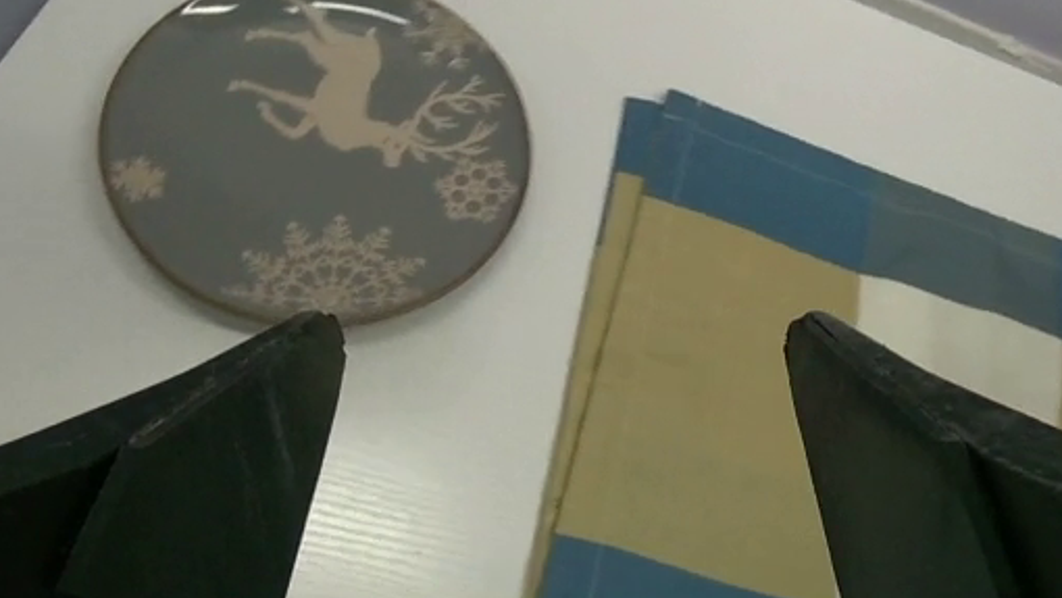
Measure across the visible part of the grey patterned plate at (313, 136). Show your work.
Real size ≈ 21.3 cm
Edge pixels: (100, 136), (530, 157)
Size in the image = sqrt((530 - 100)^2 + (157 - 136)^2) = 431 px
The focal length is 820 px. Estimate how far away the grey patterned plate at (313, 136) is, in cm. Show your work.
Depth = focal length * real size / size in the image = 820 * 21.3 / 431 = 40.5 cm
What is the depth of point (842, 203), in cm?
51.6
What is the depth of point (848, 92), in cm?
56.1
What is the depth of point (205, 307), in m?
0.386
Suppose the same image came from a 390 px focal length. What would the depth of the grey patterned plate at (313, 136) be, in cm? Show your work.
Depth = focal length * real size / size in the image = 390 * 21.3 / 431 = 19.3 cm
